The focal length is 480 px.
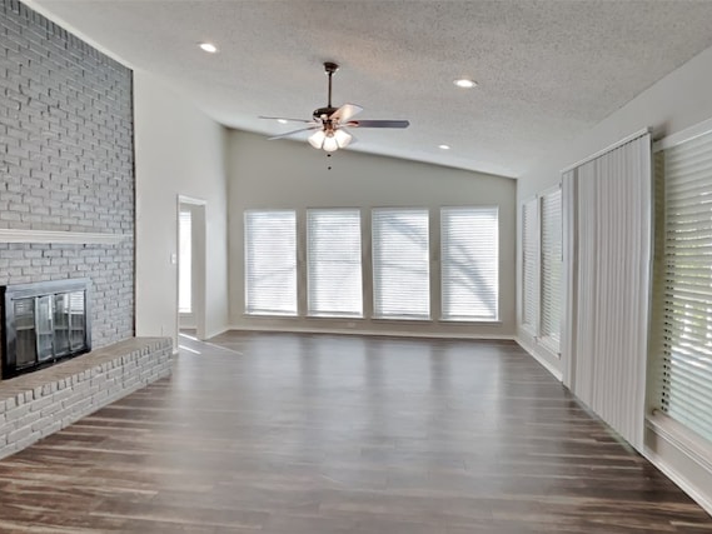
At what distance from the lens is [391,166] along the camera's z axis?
25.9 feet

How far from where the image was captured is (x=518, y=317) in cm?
749

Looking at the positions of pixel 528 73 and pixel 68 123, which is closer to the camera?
pixel 528 73

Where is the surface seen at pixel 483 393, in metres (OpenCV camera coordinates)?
(1.28, 1.26, 4.81)

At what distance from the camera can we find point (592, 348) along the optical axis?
163 inches

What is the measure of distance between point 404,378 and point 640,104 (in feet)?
11.2

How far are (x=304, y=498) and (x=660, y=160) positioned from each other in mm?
3188

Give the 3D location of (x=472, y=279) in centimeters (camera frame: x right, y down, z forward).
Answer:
(188, 20, 778)

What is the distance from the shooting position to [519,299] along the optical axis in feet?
24.4

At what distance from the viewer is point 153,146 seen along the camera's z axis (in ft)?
19.9

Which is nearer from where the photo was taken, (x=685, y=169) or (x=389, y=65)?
(x=685, y=169)

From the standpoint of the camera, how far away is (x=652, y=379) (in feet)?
10.9

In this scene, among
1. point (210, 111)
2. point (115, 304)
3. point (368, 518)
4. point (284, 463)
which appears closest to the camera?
point (368, 518)

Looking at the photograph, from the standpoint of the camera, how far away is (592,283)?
4.13 m

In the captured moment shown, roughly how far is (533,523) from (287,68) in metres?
3.94

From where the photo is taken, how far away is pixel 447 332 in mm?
7862

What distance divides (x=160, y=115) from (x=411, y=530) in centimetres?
572

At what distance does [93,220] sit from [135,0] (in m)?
2.35

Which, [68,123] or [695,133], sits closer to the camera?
[695,133]

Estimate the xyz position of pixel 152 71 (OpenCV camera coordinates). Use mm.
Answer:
(-2397, -2293, 5625)

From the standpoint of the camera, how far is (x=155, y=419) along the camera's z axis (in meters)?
4.10

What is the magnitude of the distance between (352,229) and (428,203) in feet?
4.37

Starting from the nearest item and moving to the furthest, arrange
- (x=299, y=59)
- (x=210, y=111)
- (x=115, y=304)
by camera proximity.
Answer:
(x=299, y=59)
(x=115, y=304)
(x=210, y=111)
